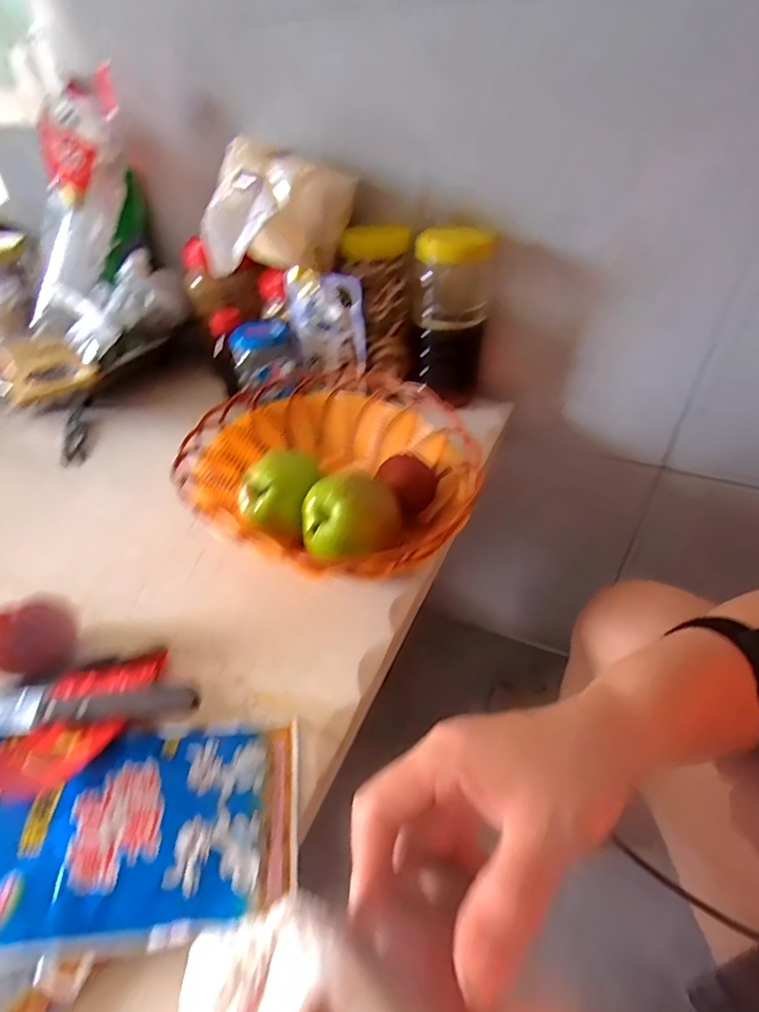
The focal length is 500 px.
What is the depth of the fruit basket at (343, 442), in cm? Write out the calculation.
Opposite edges: (170, 474), (484, 474)
True size ≈ 27.0 cm
Size in pixels = 484 - 170 = 314 px
Depth = focal length * true size / size in pixels = 500 * 27.0 / 314 = 43.0 cm
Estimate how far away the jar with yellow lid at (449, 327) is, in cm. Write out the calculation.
Opposite edges: (470, 226), (446, 403)
True size ≈ 19.2 cm
Size in pixels = sqrt((470 - 446)^2 + (403 - 226)^2) = 179 px
Depth = focal length * true size / size in pixels = 500 * 19.2 / 179 = 53.6 cm
